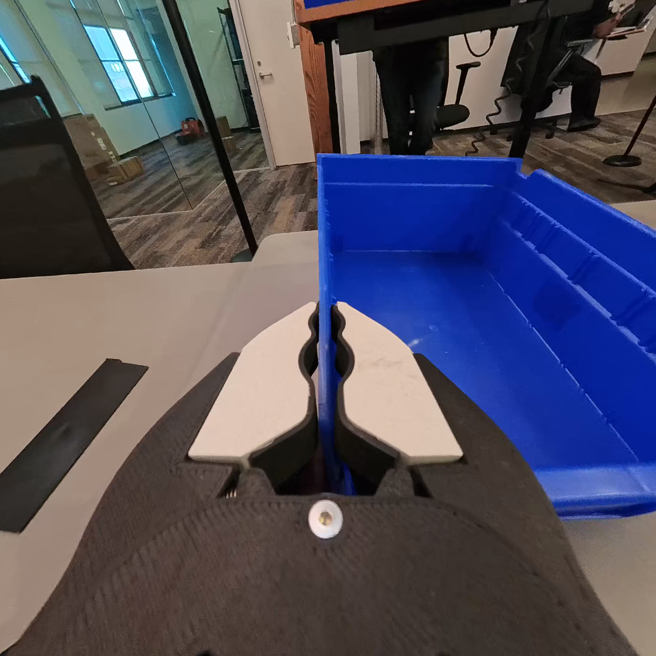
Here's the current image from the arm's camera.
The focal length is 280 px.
Comparing the surface at column 625, row 268 with the surface at column 270, row 195, the nearer to the camera is the surface at column 625, row 268.
The straight-line distance between the surface at column 234, row 71 and the surface at column 311, row 575 is 5.80 meters.
The camera's distance to the surface at column 234, row 71 comes out to 4.12 meters.
